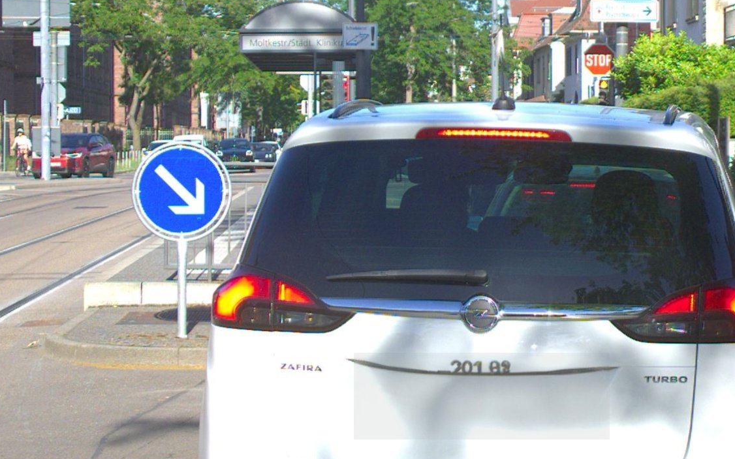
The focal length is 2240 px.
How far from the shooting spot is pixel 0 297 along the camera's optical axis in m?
21.2

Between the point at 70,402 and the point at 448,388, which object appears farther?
the point at 70,402

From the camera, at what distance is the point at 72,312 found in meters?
19.1

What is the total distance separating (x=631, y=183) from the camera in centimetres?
640

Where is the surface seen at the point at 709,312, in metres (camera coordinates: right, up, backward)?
(0.96, -0.23, -6.25)

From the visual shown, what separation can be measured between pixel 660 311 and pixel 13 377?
858 centimetres

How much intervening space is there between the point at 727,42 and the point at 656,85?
7.72 feet

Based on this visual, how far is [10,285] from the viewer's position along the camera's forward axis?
22606mm

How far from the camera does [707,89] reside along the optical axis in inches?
1886

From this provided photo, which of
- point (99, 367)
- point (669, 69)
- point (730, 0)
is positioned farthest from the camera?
point (730, 0)

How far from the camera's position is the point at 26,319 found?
60.6 feet

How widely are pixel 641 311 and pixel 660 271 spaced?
18 cm

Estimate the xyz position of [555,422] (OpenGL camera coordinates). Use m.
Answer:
(0.53, -0.54, -6.25)

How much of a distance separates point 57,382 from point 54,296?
722 centimetres

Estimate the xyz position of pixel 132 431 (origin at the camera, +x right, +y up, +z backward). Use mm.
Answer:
(-1199, -1030, -11542)

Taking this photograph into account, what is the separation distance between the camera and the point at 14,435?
37.7 feet

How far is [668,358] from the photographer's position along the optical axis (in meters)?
6.17

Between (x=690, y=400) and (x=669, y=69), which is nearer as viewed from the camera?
(x=690, y=400)

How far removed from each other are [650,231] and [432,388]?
30.1 inches

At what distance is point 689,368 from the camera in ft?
20.3

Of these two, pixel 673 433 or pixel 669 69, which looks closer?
pixel 673 433

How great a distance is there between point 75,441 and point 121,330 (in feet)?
15.0

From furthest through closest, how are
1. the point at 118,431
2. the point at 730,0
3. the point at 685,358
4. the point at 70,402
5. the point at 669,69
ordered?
the point at 730,0
the point at 669,69
the point at 70,402
the point at 118,431
the point at 685,358
